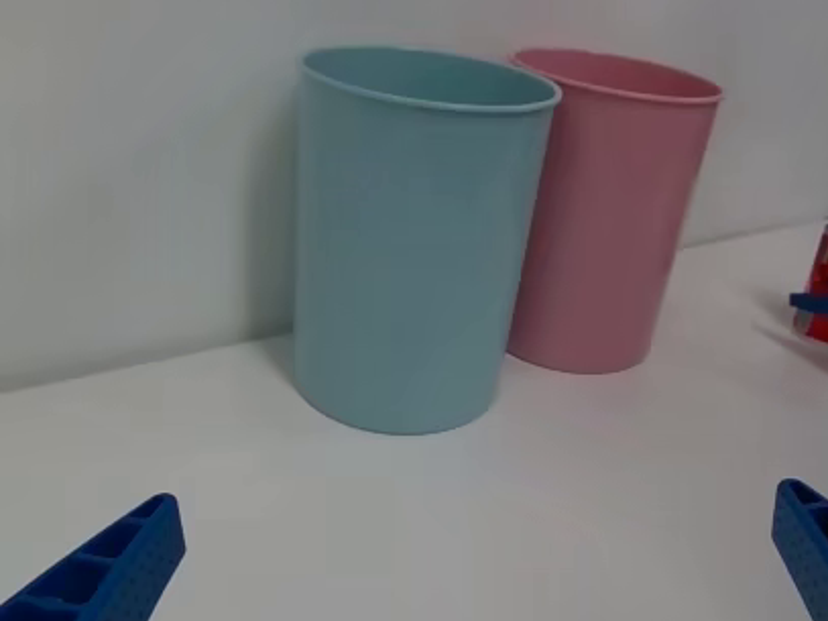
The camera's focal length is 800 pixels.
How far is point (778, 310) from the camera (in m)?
0.788
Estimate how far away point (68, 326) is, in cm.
51.6
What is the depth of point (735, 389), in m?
0.632
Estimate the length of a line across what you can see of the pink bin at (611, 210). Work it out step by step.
Physical span ≈ 25.9 cm
Edges: (614, 371), (616, 56)
Span in the image = √((616 - 614)² + (371 - 56)²) = 315 px
